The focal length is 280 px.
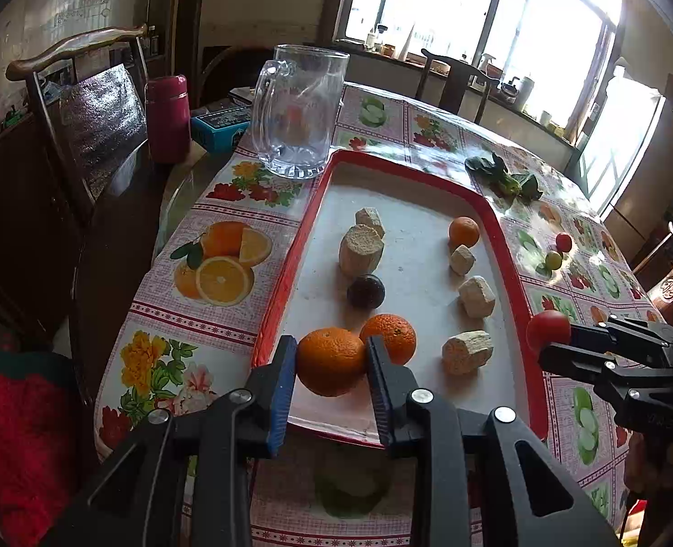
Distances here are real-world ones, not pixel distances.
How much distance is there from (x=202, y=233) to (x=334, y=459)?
0.678ft

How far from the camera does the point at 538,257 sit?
0.32 m

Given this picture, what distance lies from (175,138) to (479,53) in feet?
5.75

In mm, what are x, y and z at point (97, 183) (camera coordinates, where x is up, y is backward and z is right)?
(189, -405, -504)

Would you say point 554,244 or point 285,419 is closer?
point 285,419

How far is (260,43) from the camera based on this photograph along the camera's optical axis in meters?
1.20

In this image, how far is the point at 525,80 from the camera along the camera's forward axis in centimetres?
110.7

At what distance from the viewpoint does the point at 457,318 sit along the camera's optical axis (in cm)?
22.0

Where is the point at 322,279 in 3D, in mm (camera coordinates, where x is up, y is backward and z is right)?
(-5, -218, -11)

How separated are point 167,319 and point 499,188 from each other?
19.88 inches

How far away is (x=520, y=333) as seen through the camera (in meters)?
0.20

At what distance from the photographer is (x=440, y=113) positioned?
1.573 feet

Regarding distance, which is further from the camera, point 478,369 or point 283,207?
point 283,207

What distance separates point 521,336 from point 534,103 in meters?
1.89

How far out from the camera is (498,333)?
0.714 ft

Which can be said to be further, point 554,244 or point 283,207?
point 554,244

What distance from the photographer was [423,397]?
0.08 metres

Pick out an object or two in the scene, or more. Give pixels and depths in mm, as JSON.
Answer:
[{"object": "maroon flask", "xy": [167, 117], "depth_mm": 290}, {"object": "orange", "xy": [329, 360], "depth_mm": 110}, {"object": "small red fruit", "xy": [563, 242], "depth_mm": 343}, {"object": "red-rimmed white tray", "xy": [289, 264], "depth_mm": 187}, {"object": "dark round fruit", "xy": [365, 290], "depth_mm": 192}, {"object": "blue box", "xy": [220, 128], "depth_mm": 303}]
